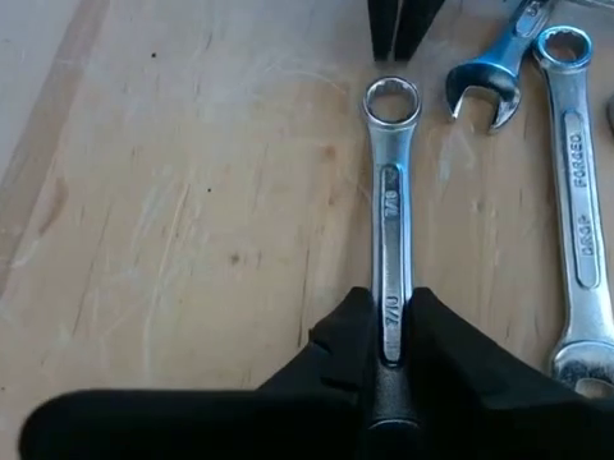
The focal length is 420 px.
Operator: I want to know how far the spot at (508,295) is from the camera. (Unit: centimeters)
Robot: 8.9 cm.
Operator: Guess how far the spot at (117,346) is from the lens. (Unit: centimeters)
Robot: 10.4 cm.
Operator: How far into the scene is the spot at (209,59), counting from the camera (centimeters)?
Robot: 11.1 cm.
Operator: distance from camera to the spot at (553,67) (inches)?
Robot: 3.8 in.
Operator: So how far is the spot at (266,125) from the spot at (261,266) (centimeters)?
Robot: 3.5 cm.
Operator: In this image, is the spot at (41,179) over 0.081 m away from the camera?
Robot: Yes.
